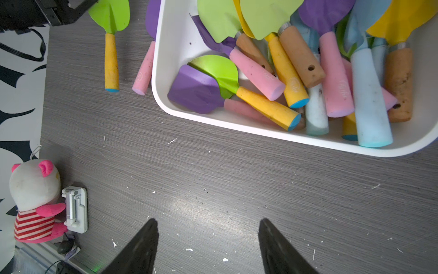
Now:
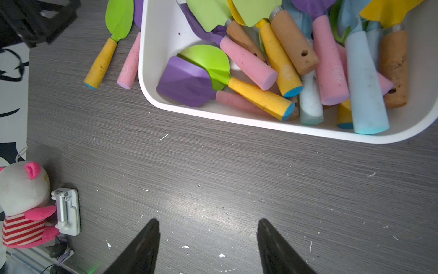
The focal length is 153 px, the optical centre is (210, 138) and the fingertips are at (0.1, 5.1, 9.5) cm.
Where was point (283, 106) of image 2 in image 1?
[289, 117]
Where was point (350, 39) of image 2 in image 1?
[356, 56]
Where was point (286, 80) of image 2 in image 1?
[293, 91]
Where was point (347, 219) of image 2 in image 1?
[351, 229]
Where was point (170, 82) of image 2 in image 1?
[181, 89]
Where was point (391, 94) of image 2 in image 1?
[395, 109]
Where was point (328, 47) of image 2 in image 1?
[334, 62]
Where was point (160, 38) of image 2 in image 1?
[173, 47]
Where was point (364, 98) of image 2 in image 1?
[369, 112]
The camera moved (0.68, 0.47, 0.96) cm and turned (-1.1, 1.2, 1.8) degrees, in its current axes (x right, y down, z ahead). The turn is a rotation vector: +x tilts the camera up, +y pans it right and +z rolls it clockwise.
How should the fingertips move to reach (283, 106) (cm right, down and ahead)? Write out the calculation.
Same point in image 1: (289, 117)
Lens distortion: small
With the camera's turn undone = (289, 117) rotated by (1.1, -1.2, -1.8) degrees = (284, 112)
Shift in y = 112 − 106 = 6 px, too small to triangulate
Depth by eye ≈ 19.1 cm
Right of the camera ≈ 9.0 cm
Down from the camera ≈ -3.6 cm
Offset = (right, down, depth) − fingertips = (9.0, -3.6, 19.1) − (0.1, 5.1, 9.5) = (8.9, -8.7, 9.6) cm
Between the fingers? no
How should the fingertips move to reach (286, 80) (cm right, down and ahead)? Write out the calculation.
Same point in image 1: (293, 91)
Lens distortion: small
With the camera's turn undone = (293, 91) rotated by (1.1, -1.2, -1.8) degrees = (288, 86)
Shift in y = 86 − 80 = 6 px, too small to triangulate
Depth by eye ≈ 19.2 cm
Right of the camera ≈ 9.5 cm
Down from the camera ≈ -6.8 cm
Offset = (right, down, depth) − fingertips = (9.5, -6.8, 19.2) − (0.1, 5.1, 9.5) = (9.4, -11.9, 9.7) cm
Between the fingers? no
